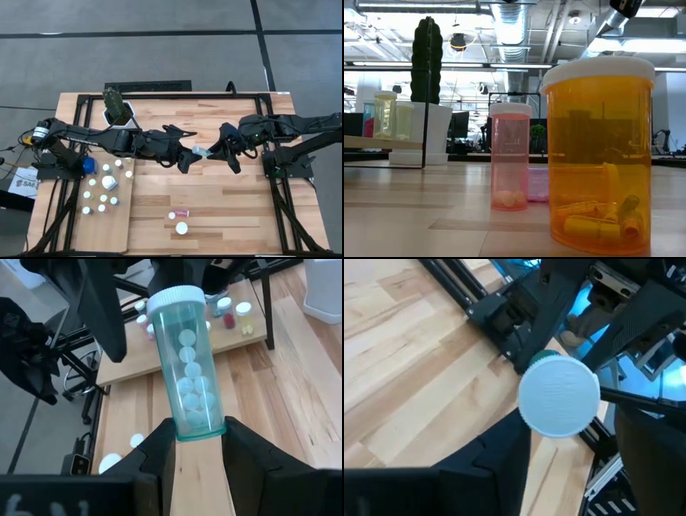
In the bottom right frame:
<question>Move the end effector until it points at the white cap at (559,396) — how far in each direction, sideways and vertical? Round it.</question>
<answer>left by 1 centimeter, up by 2 centimeters</answer>
<question>Distance of the white cap at (559,396) from the lens?
(a) 3 centimeters (b) 8 centimeters (c) 5 centimeters (d) 15 centimeters</question>
<answer>(b) 8 centimeters</answer>
